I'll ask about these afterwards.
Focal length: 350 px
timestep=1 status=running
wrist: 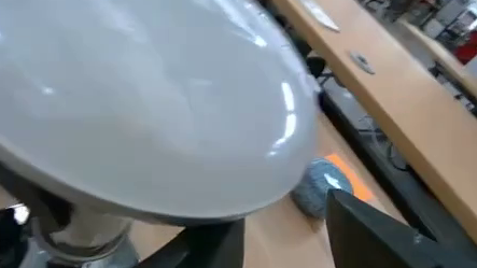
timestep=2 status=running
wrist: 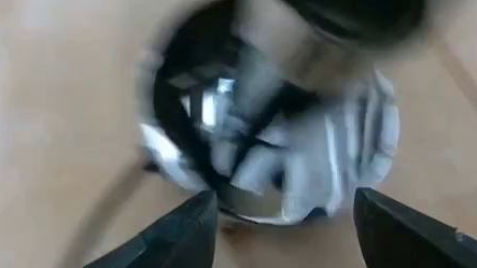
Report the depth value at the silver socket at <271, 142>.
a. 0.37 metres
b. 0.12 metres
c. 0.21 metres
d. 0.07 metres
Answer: b
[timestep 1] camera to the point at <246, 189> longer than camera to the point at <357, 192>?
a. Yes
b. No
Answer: b
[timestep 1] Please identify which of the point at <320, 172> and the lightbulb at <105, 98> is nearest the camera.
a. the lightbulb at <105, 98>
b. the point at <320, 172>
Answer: a
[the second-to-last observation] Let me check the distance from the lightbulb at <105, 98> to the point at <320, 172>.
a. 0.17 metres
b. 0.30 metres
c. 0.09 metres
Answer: b
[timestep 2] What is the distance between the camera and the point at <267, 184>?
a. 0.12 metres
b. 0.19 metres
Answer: a
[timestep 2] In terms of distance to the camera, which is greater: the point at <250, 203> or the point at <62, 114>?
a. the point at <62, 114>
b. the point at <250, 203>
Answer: a
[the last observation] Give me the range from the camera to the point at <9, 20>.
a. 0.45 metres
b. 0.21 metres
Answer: b
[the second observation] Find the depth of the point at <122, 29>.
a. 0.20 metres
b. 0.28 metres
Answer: a
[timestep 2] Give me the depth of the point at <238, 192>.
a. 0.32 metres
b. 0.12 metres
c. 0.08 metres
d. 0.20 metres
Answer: b
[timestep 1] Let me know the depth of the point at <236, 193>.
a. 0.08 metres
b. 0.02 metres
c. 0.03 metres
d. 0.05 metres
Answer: a
